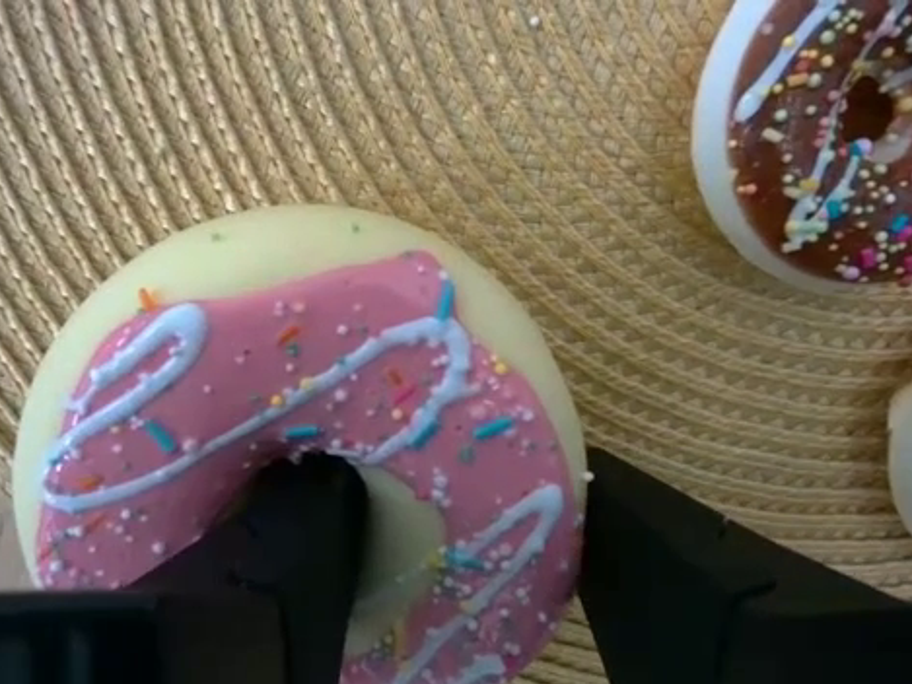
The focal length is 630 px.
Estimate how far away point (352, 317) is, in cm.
7.4
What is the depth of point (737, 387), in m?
0.11
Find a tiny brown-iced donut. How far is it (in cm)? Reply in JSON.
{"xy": [860, 117], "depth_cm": 8.8}
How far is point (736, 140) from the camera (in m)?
0.08
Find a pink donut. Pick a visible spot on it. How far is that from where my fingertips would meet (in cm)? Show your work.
Where the fingertips would meet: at (466, 465), depth ≈ 11.0 cm
Pink donut: at (306, 420), depth ≈ 7.7 cm
Forward = object depth - fingertip depth = 7.7 - 11.0 = -3.3 cm
Right of the fingertips ≈ -2.2 cm
Down from the fingertips ≈ -1.1 cm
Straight-line distance = √(forward² + right² + down²) = √((-3.3)² + (-2.2)² + (-1.1)²) = 4.1 cm
